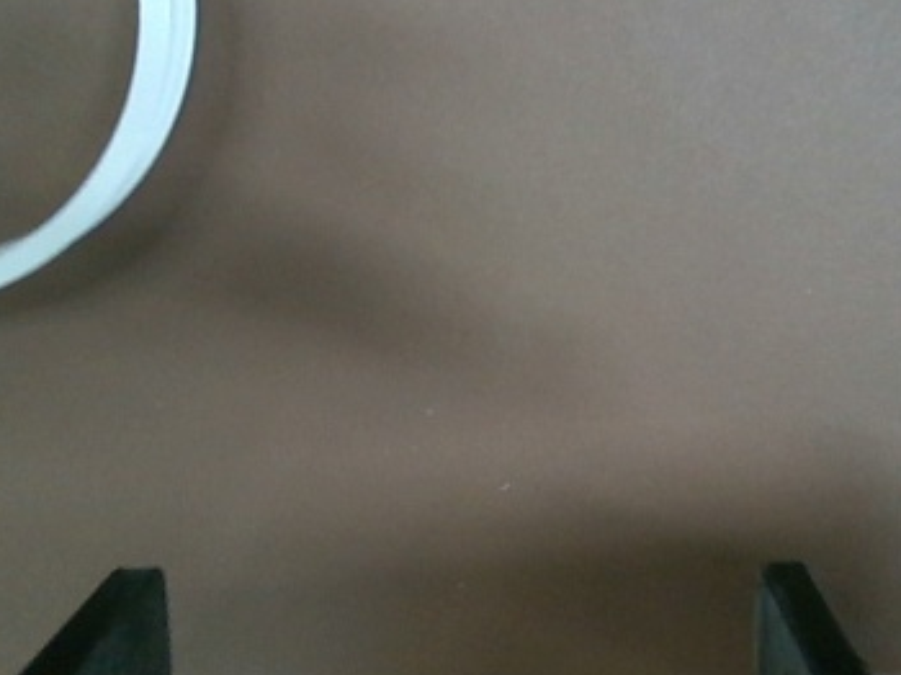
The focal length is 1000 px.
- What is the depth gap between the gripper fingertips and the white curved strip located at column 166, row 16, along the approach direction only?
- 0.085 meters.
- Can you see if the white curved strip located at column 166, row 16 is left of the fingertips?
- Yes.
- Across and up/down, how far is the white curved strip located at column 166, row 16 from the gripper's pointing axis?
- 0.078 meters left / 0.102 meters up.
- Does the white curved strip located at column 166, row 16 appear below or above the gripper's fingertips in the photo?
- Above.
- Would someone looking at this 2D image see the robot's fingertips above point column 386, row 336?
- No.
